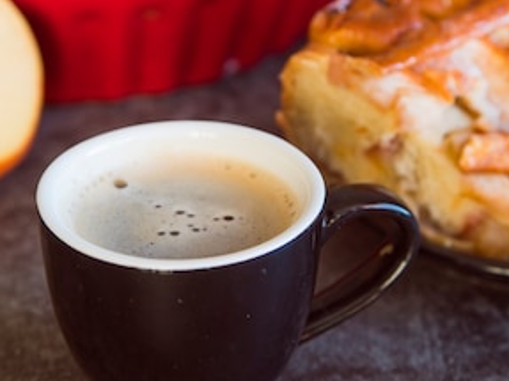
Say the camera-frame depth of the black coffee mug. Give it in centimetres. 39.5 centimetres
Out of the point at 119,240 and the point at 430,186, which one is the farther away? the point at 430,186
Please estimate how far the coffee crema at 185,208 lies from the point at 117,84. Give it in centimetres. 16.4 centimetres
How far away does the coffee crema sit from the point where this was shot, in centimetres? 42.2 centimetres
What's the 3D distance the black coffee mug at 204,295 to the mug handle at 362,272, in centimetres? 6.1 centimetres
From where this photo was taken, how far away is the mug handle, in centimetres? 44.3 centimetres
